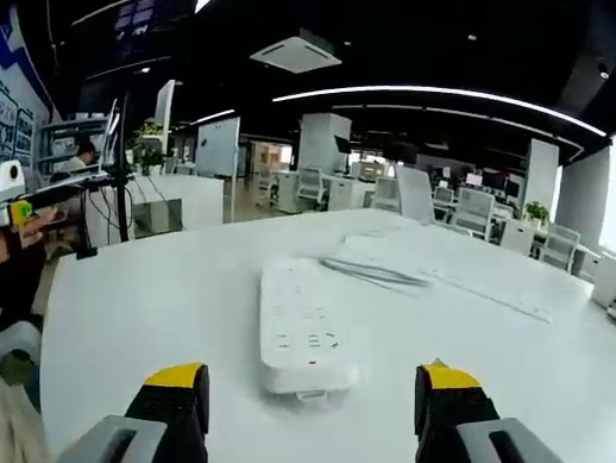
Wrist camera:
Can you tell how far the surface at (174, 182) is from the camera? A rough figure will do. Use a full sentence.

The distance from the camera to the surface at (174, 182) is 177 cm.

Would the surface at (300, 407) be more than 6 cm from the camera in this shot? Write 1 for yes and 0 for no.

1

What's the distance between the white table at (134, 323) and the surface at (186, 395)? A rough figure will do. Use a full sentence.

Measured point to point, the white table at (134, 323) and the surface at (186, 395) are 20 cm apart.

Which lies at the greater depth: the surface at (218, 439) or the white table at (134, 323)? Use a full sentence.

Measured from the camera, the farther of the surface at (218, 439) and the white table at (134, 323) is the white table at (134, 323).

Find the real distance, not the image one, between the surface at (218, 439) and the surface at (288, 132). A rough figure will do. Use a full sentence.

Taking depth into account, the surface at (218, 439) and the surface at (288, 132) are 612 cm apart.

The white power strip at (303, 329) or the surface at (419, 85): which one is farther away from the camera? Use a full sentence.

Of the white power strip at (303, 329) and the surface at (419, 85), the one sitting further away is the surface at (419, 85).

How far does the surface at (419, 85) sit from the white power strip at (303, 329)? A rough figure will do. Reply in plain English.

Straight-line distance, the white power strip at (303, 329) to the surface at (419, 85): 456 cm.

